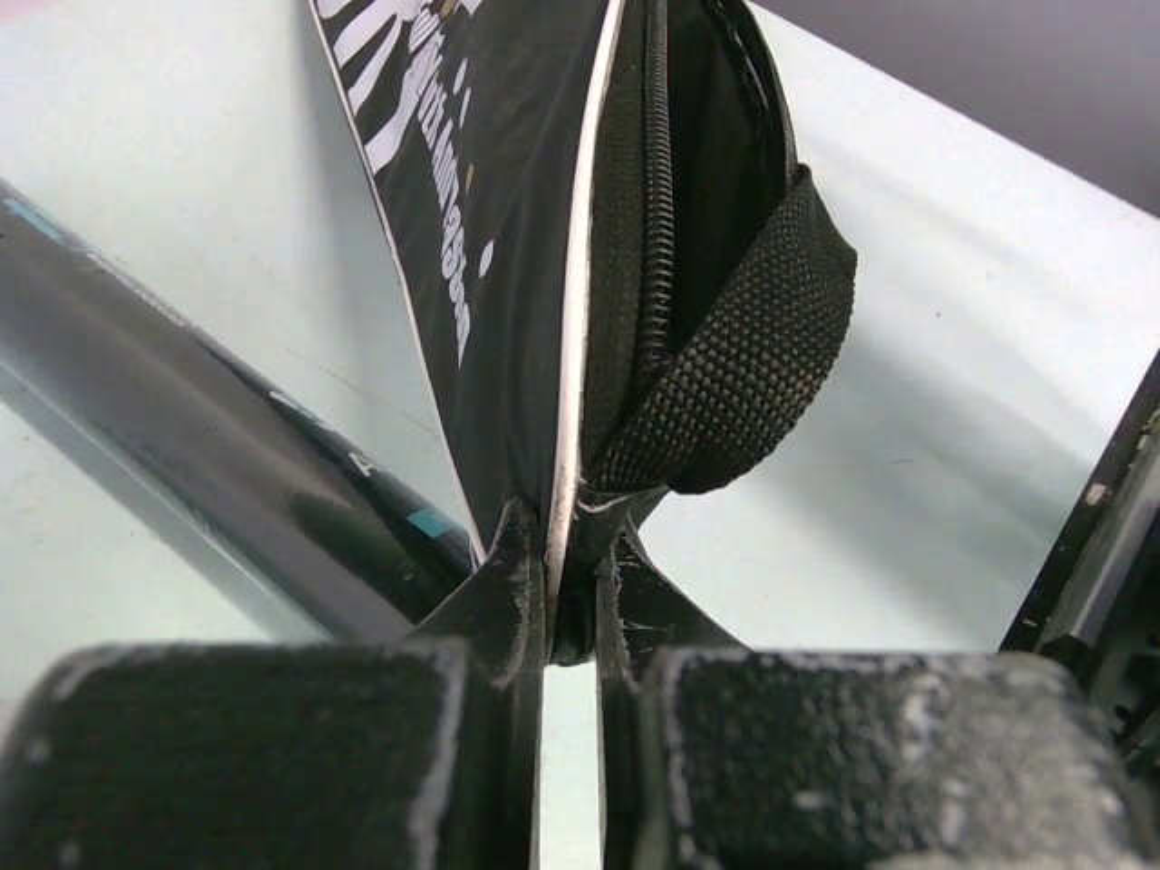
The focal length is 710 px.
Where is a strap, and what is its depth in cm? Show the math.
Pixel: (734, 390)
Endpoints: (701, 328), (809, 402)
Size in pixels = sqrt((809 - 701)^2 + (402 - 328)^2) = 131 px
Physical size: about 2.3 cm
Depth = focal length * physical size / size in pixels = 710 * 2.3 / 131 = 12.5 cm
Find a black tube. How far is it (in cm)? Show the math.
Pixel: (272, 484)
Endpoints: (151, 486), (243, 365)
Size in pixels = sqrt((243 - 151)^2 + (486 - 365)^2) = 152 px
Physical size: about 6.1 cm
Depth = focal length * physical size / size in pixels = 710 * 6.1 / 152 = 28.5 cm
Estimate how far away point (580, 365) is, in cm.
12.0
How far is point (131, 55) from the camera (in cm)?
46.3
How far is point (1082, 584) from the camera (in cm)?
33.5
